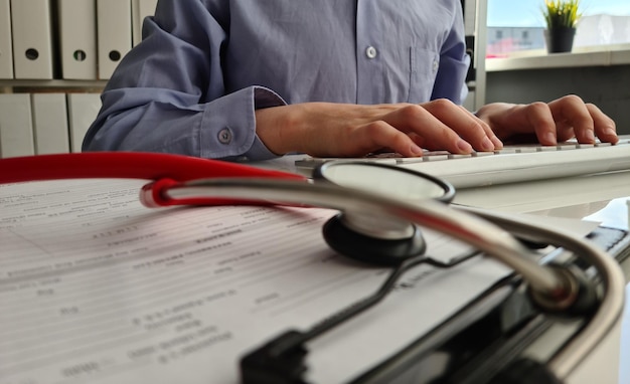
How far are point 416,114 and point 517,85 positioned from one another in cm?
145

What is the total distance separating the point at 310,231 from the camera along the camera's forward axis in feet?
0.85

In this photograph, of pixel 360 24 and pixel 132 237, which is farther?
pixel 360 24

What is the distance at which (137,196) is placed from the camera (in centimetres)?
38

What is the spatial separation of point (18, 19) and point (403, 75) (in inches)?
31.0

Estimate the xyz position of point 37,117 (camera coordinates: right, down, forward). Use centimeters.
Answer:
(-60, -16, 116)

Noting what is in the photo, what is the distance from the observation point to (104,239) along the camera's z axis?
10.2 inches

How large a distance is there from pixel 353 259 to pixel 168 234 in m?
0.10

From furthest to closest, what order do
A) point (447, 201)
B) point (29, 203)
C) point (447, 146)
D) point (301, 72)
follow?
point (301, 72) → point (447, 146) → point (29, 203) → point (447, 201)

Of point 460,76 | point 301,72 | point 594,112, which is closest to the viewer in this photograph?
point 594,112

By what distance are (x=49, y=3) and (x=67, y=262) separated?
1108 mm

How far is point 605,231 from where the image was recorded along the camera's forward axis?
26 centimetres

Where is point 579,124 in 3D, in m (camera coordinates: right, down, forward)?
(0.31, -0.08, 0.64)

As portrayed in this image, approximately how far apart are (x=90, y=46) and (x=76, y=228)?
3.36 feet

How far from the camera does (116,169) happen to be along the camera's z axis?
298mm

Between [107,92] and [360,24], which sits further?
[360,24]

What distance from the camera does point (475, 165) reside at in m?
0.46

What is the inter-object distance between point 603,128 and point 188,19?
22.7 inches

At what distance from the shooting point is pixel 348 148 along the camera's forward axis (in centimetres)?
55

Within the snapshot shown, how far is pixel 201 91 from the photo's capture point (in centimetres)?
84

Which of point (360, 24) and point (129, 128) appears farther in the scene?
point (360, 24)

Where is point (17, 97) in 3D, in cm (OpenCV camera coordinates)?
(-63, -20, 114)

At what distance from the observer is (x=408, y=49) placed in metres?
0.98
